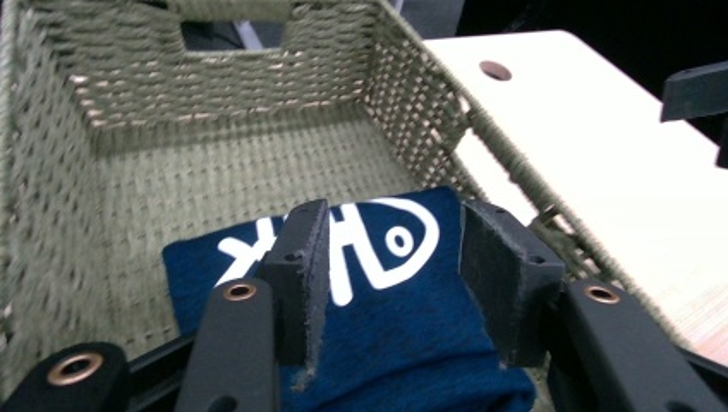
How far back is the point at x=390, y=182 relative to the point at x=59, y=332, as seen by the camera? Measure in centimetres. Answer in a sentence.
Compared with the point at x=59, y=332, the point at x=390, y=182 is farther from the lens by 19 centimetres.
Guess how far the woven green basket at x=129, y=112 is from the lens. Measure in centimetres. Answer in a sentence.
The range from the camera to the woven green basket at x=129, y=112 is 32 centimetres.
Say how far the woven green basket at x=129, y=112 is from the point at x=569, y=98. Measure in centimetres. Reply in plain English.
Straight-line distance, the woven green basket at x=129, y=112 to the point at x=569, y=98: 54 centimetres.
Which is the more distant of the point at x=653, y=38 and the point at x=569, y=98? Answer in a sentence.
For the point at x=653, y=38 versus the point at x=569, y=98, the deeper object is the point at x=653, y=38.
